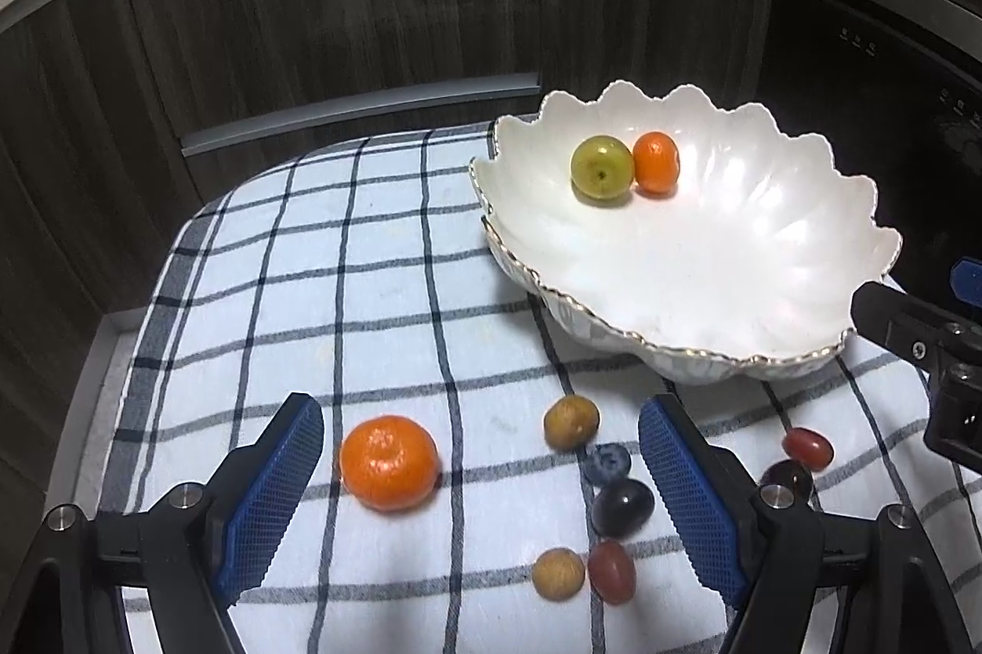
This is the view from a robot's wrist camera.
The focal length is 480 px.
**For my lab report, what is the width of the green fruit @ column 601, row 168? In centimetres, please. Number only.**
4.6

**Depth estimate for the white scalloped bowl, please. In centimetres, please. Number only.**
29.3

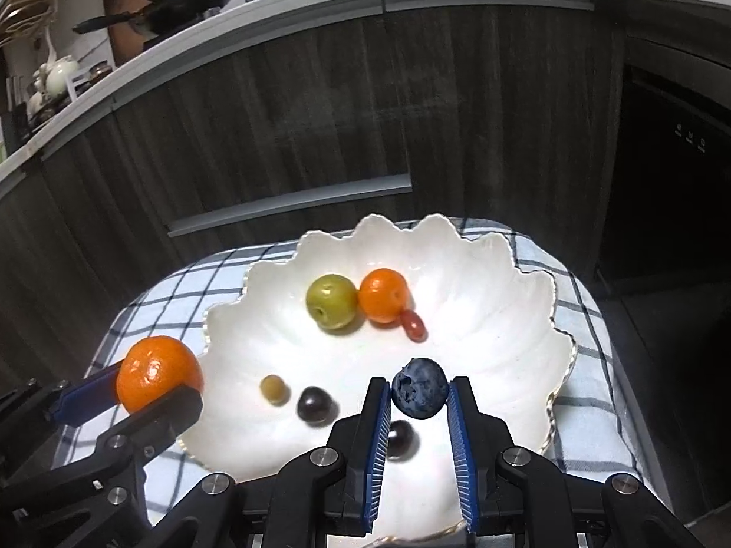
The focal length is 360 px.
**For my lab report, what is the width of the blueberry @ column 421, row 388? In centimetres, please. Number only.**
1.9

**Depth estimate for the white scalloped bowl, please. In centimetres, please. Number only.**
29.1

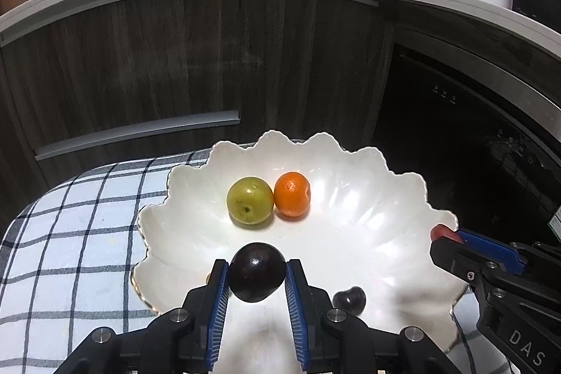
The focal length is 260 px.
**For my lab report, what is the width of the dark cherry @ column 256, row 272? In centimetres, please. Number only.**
2.8

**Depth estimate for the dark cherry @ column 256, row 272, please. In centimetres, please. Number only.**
10.8

